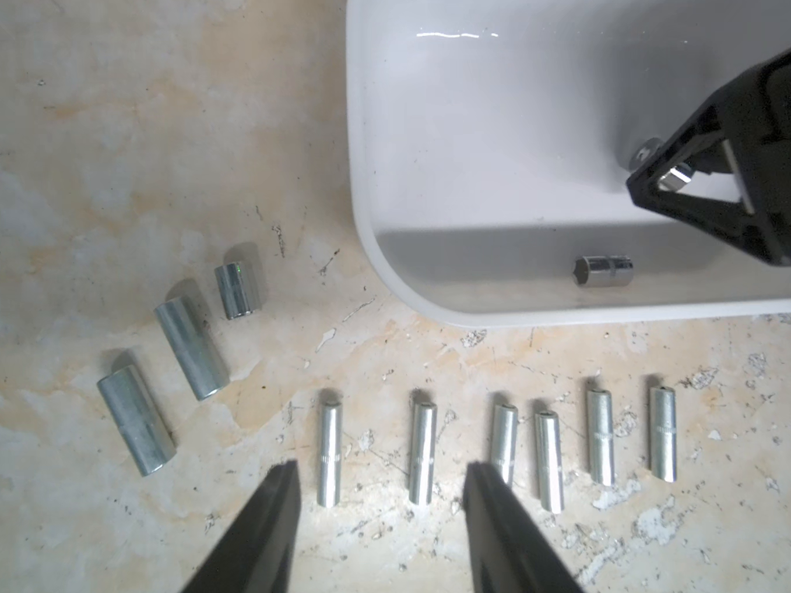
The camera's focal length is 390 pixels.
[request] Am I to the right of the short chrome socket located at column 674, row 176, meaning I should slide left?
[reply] no
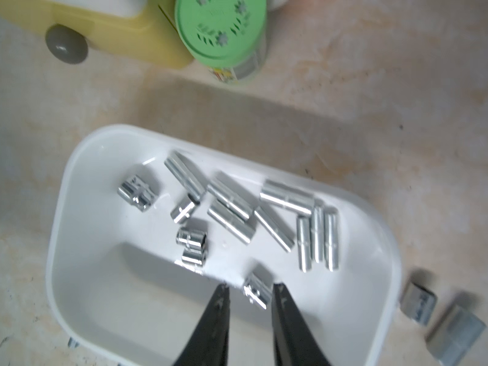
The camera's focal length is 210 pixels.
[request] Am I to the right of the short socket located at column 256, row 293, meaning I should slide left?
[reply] no
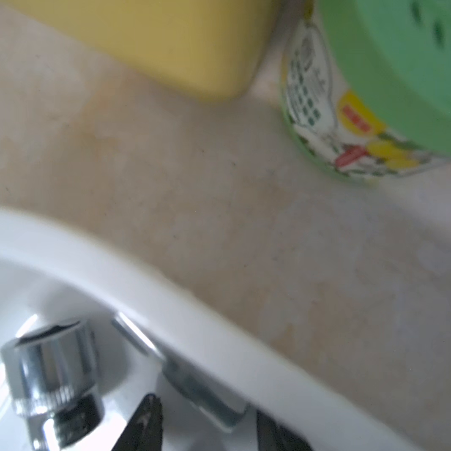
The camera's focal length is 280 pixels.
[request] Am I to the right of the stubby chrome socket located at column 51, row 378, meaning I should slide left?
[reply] yes
